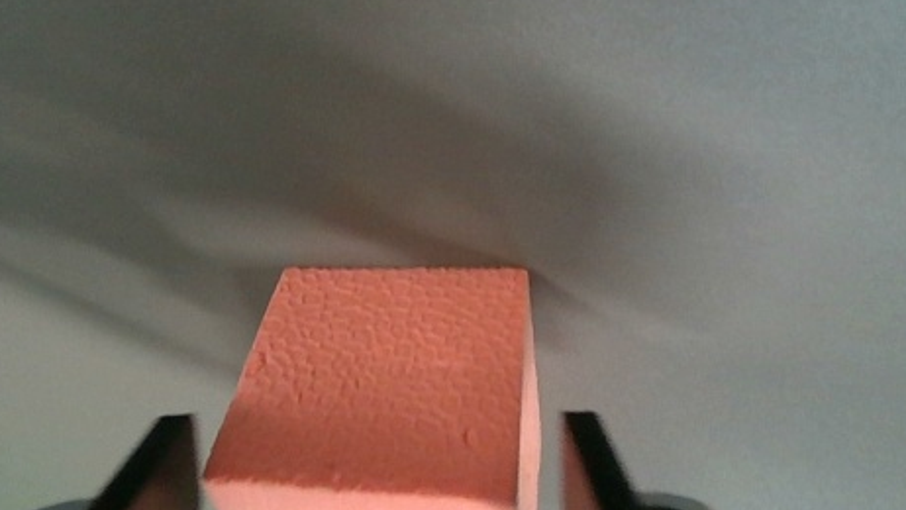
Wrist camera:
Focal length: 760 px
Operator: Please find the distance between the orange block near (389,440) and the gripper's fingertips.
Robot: The fingertips are 0.029 m from the orange block near (389,440).
